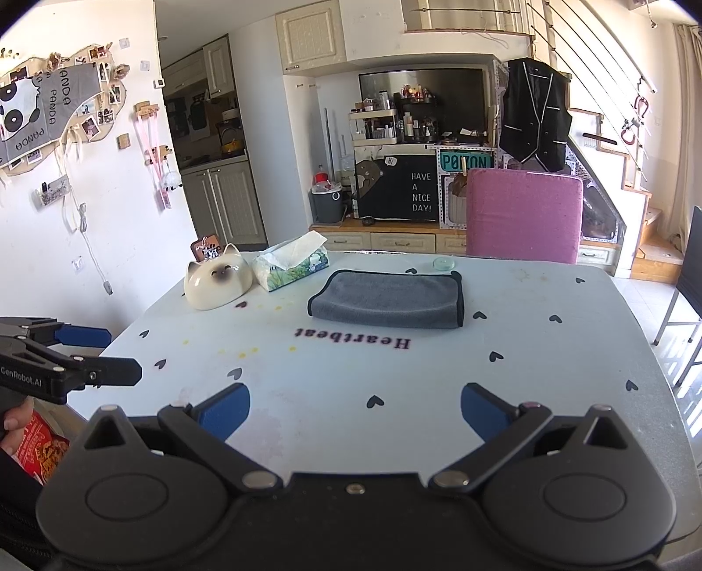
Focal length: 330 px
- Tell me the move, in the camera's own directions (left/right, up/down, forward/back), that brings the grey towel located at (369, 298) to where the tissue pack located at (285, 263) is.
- Left: 19.3 centimeters / up: 8.6 centimeters / forward: 8.1 centimeters.
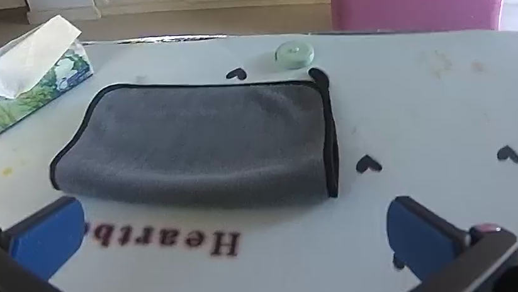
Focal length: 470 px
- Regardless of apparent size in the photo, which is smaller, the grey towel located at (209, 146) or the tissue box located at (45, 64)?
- The tissue box.
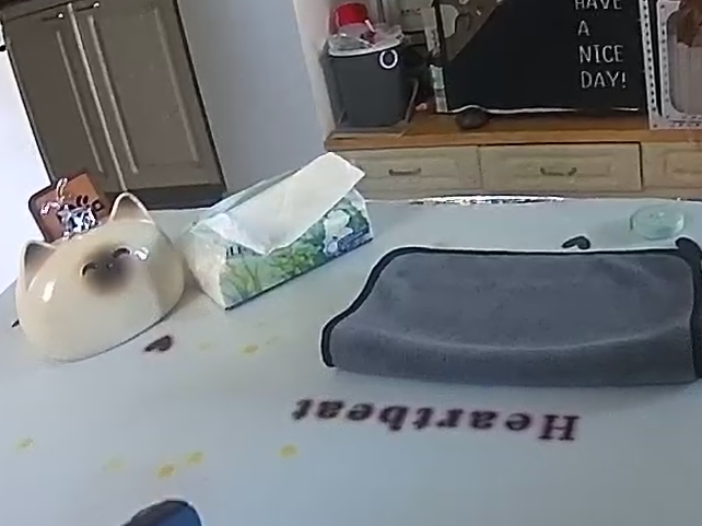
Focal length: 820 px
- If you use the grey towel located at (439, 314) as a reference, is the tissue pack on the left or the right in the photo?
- Left.
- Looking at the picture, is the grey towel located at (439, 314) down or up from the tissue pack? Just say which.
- Down.
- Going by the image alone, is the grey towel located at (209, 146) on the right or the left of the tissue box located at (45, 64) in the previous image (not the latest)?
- Right.
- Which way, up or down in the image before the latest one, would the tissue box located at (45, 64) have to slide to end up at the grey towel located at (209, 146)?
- Down.
